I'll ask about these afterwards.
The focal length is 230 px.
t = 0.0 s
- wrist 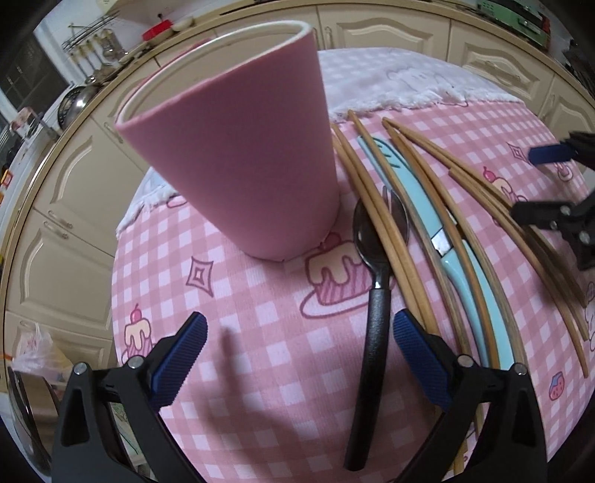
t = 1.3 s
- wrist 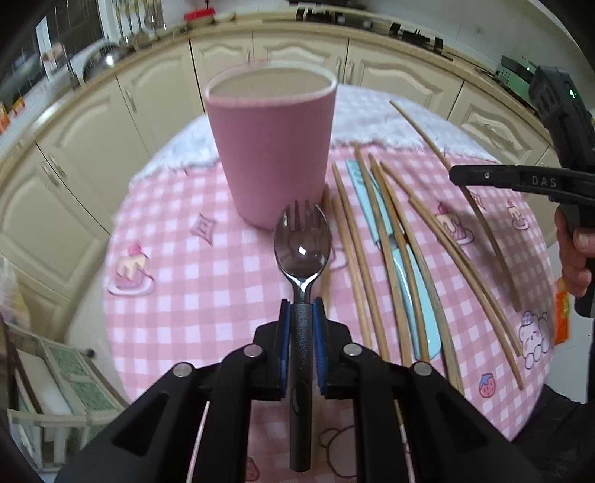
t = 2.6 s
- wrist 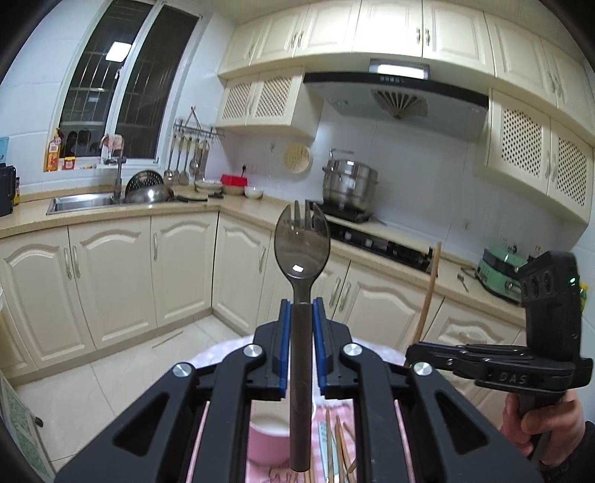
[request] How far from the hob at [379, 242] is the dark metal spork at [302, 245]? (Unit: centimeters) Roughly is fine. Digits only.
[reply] 90
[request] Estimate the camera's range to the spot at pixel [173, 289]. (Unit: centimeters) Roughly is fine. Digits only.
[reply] 115
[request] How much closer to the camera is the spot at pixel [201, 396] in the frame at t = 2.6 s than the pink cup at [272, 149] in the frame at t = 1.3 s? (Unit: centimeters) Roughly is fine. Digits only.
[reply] 5
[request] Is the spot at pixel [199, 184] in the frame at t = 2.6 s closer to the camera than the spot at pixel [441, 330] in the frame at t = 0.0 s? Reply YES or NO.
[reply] NO
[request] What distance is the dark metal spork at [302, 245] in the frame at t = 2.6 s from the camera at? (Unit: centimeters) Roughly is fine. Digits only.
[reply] 14
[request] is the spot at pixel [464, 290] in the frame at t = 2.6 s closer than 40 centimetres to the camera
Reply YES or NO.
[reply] NO
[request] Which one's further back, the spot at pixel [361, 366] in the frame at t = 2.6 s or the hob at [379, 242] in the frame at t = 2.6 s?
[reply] hob at [379, 242] in the frame at t = 2.6 s
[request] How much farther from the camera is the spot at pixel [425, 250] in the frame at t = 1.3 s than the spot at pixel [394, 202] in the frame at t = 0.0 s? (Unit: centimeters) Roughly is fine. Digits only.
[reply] 5
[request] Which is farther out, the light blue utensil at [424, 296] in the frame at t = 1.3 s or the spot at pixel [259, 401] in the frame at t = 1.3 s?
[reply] light blue utensil at [424, 296] in the frame at t = 1.3 s
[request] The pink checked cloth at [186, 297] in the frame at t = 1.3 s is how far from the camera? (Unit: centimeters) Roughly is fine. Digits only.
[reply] 15
